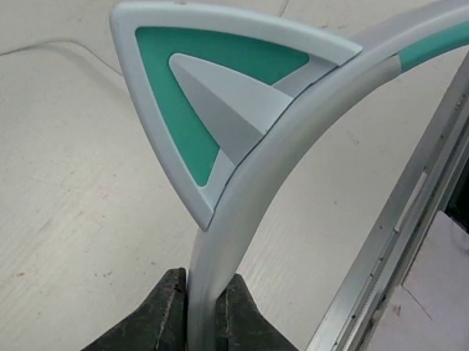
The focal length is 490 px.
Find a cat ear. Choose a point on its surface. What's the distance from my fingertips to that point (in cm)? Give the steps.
Where the fingertips would meet: at (206, 284), depth: about 14.9 cm
Cat ear: at (212, 72), depth: about 10.6 cm
Forward = object depth - fingertip depth = 10.6 - 14.9 = -4.3 cm
Right of the fingertips: about 0.3 cm
Down from the fingertips: about -5.1 cm
Distance = sqrt(forward^2 + right^2 + down^2) = sqrt((-4.3)^2 + 0.3^2 + (-5.1)^2) = 6.7 cm
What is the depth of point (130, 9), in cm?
10.2
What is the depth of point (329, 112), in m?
0.11
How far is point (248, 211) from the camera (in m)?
0.12
